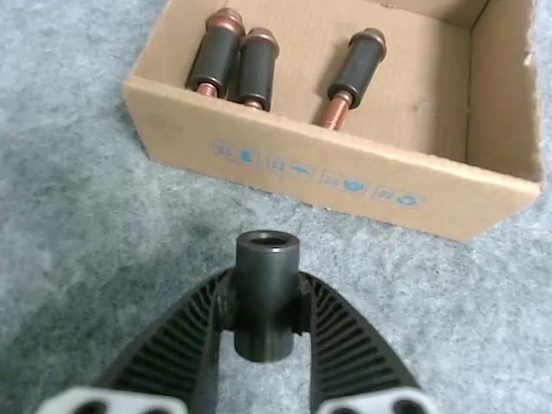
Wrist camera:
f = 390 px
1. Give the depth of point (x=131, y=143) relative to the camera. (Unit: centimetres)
It's roughly 18.2cm from the lens.
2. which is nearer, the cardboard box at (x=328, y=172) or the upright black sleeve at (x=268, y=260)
It's the upright black sleeve.
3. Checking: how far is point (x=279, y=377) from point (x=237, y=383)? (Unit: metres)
My estimate is 0.016m.
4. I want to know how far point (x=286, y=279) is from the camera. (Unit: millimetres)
Roughly 115mm from the viewpoint.
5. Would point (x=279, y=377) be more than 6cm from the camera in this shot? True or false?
true
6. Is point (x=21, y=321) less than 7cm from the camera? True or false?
false
